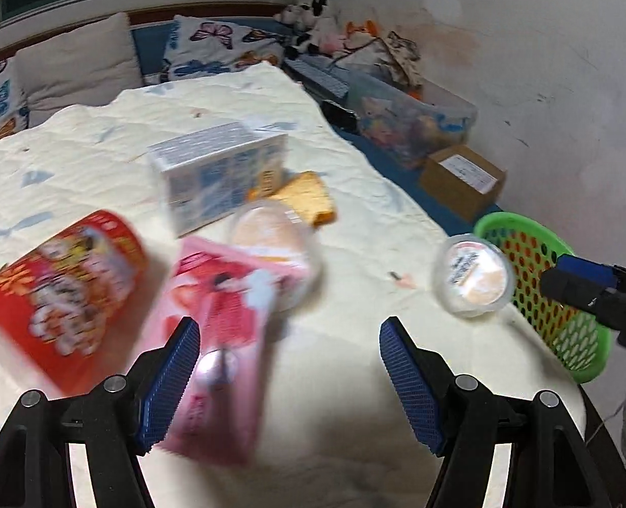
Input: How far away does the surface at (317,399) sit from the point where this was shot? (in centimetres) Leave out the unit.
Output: 16.7
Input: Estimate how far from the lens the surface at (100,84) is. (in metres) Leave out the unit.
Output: 0.997
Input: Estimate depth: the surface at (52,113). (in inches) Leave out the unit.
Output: 36.8
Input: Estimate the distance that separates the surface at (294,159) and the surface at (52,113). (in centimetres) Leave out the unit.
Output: 139.2
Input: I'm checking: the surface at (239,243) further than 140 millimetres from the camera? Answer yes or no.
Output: Yes.
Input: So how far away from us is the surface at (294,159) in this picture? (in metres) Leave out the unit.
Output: 0.336
